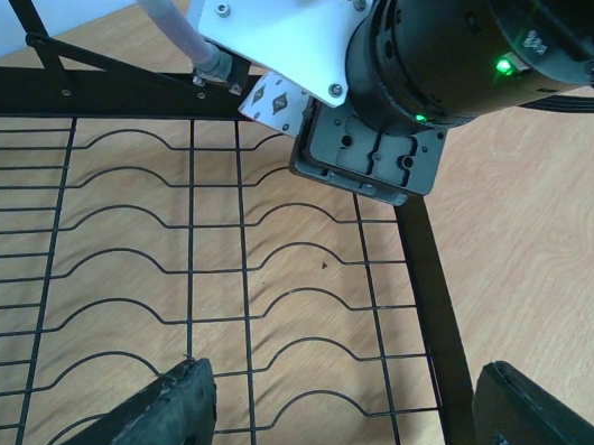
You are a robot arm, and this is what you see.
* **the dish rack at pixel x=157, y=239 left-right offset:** Left: 145mm.
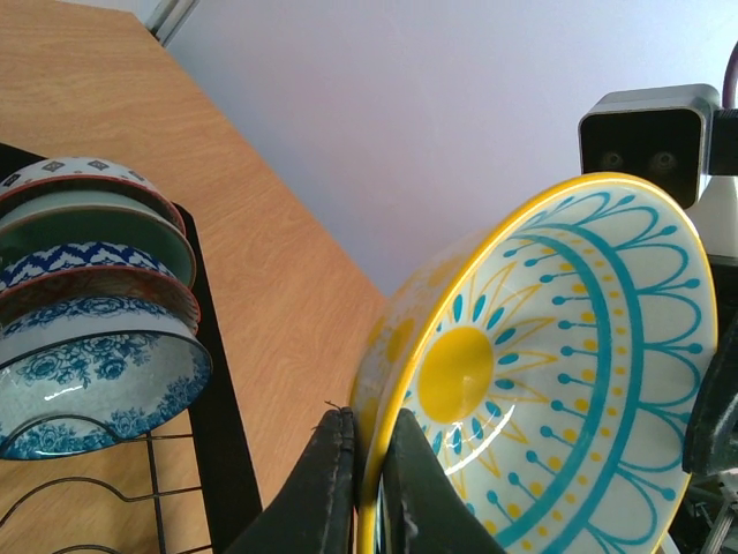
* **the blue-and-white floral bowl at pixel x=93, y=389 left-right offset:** Left: 174mm.
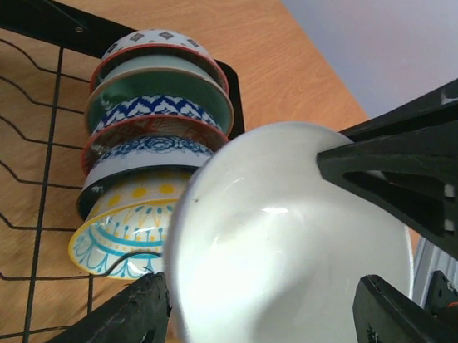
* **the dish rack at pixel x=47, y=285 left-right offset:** Left: 163mm.
